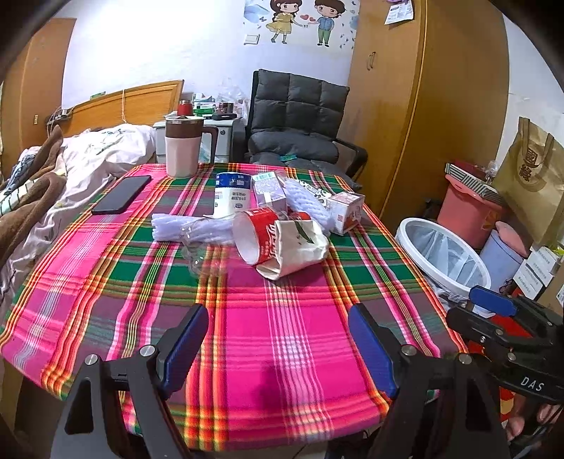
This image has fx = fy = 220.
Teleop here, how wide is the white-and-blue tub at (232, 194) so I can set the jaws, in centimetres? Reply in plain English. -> From the image, the width of the white-and-blue tub at (232, 194) is estimated at 4.7 cm.
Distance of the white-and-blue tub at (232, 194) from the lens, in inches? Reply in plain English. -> The distance between the lens and the white-and-blue tub at (232, 194) is 10.5 in.
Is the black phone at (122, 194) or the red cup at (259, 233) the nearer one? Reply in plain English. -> Comparing the black phone at (122, 194) and the red cup at (259, 233), the smaller distance from the camera belongs to the red cup.
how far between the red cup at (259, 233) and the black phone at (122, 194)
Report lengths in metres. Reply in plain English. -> The estimated distance from the black phone at (122, 194) to the red cup at (259, 233) is 0.327 m.
